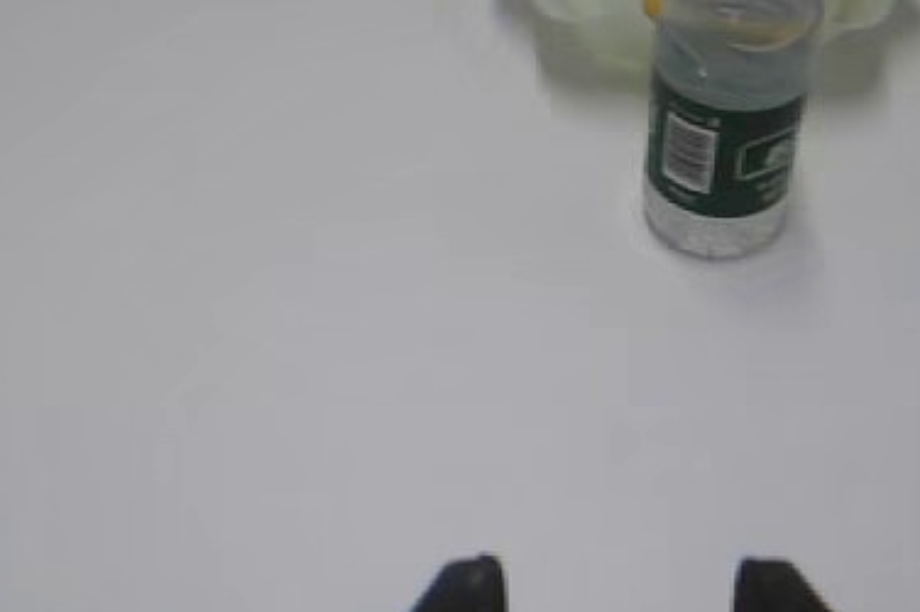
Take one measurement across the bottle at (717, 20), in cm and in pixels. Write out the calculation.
Physical span ≈ 5.6 cm
Endpoints: (656, 17), (817, 26)
Apparent span = √((817 − 656)² + (26 − 17)²) = 161 px
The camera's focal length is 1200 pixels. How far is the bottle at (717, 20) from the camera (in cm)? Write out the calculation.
Depth = focal length × physical span / apparent span = 1200 × 5.6 / 161 = 41.7 cm
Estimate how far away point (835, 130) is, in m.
0.531
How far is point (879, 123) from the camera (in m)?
0.536
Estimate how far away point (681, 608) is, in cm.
37.7
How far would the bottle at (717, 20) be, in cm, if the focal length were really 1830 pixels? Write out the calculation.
Depth = focal length × physical span / apparent span = 1830 × 5.6 / 161 = 63.7 cm
